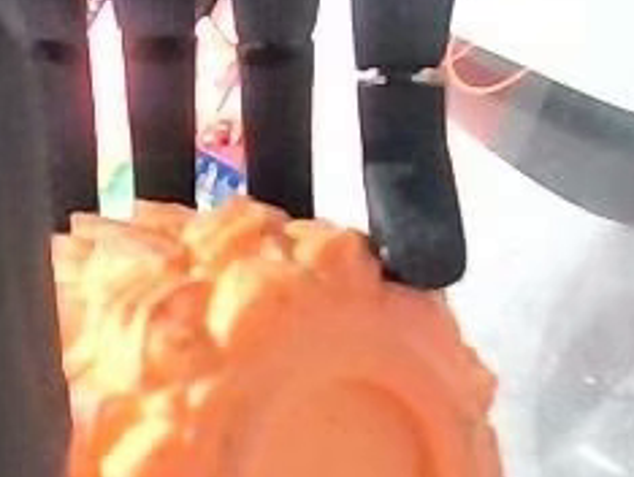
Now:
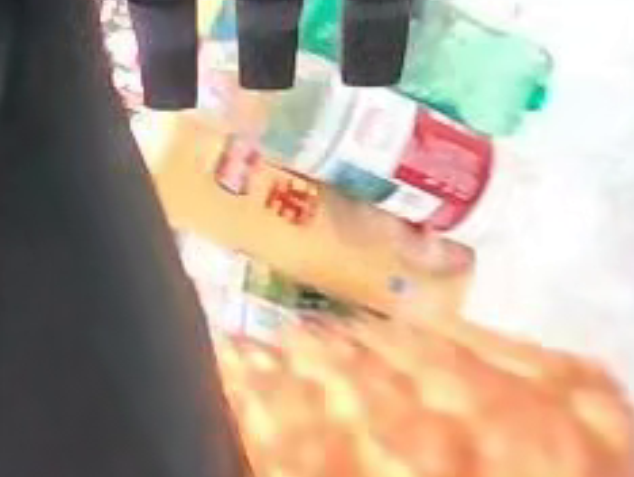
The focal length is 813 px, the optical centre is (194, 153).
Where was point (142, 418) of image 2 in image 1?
on the gripper
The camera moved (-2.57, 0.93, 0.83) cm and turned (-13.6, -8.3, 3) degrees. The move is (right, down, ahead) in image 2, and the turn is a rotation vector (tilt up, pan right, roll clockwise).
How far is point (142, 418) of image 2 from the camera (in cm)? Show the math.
In image 1: it moves with the camera, so can't triangulate
Depth by eye ≈ 6.6 cm
